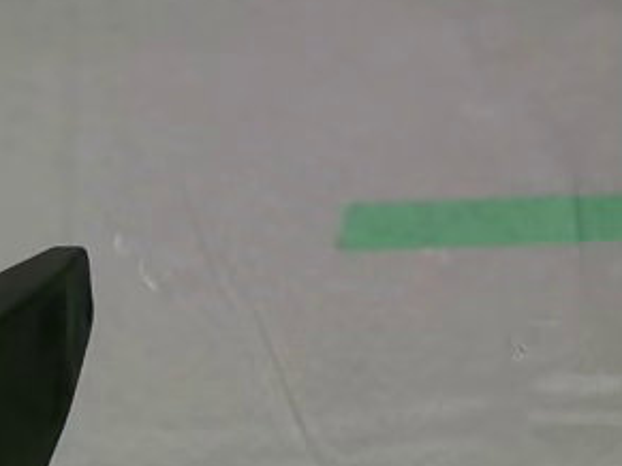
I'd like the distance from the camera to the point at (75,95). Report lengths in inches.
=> Around 13.5 in.
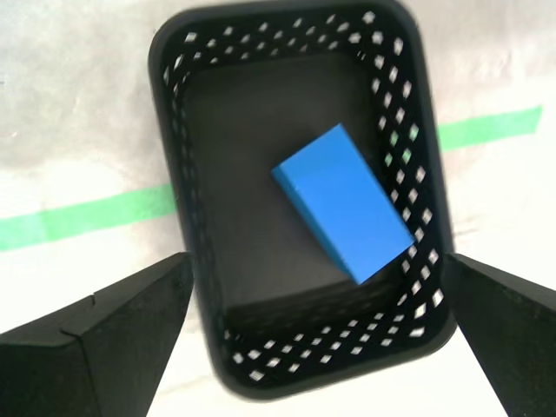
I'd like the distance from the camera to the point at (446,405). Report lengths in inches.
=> Around 10.1 in.
